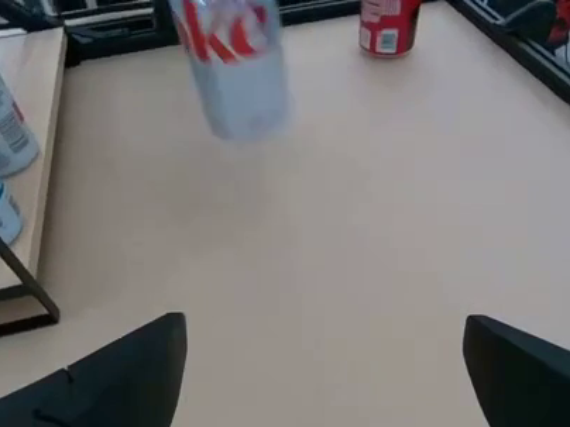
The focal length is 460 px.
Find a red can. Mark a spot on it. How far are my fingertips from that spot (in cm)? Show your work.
Where the fingertips would meet: pixel (327, 336), depth ≈ 10.9 cm
Red can: pixel (378, 33), depth ≈ 50.5 cm
Ahead = object depth - fingertip depth = 50.5 - 10.9 = 39.6 cm
Right of the fingertips ≈ 9.6 cm
Down from the fingertips ≈ -27.1 cm
Distance = sqrt(ahead^2 + right^2 + down^2) = sqrt(39.6^2 + 9.6^2 + (-27.1)^2) = 48.9 cm
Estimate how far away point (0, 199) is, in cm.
29.3
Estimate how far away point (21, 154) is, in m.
0.36
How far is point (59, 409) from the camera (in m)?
0.06
